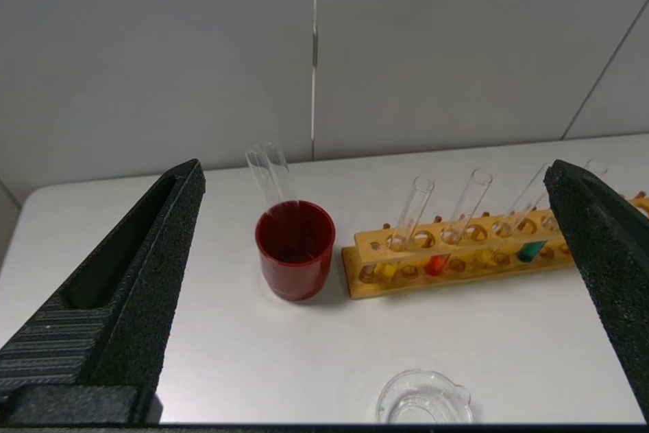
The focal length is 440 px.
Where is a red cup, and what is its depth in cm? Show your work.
Pixel: (293, 232)
Opposite edges: (288, 202), (307, 297)
Span in the image = √((307 - 288)² + (297 - 202)²) = 97 px
Physical span ≈ 10.8 cm
Depth = focal length × physical span / span in the image = 440 × 10.8 / 97 = 49.0 cm
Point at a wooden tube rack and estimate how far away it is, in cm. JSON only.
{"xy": [473, 263], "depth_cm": 52.7}
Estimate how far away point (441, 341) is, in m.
0.48
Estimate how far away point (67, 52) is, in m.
0.46
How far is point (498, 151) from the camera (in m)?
0.67
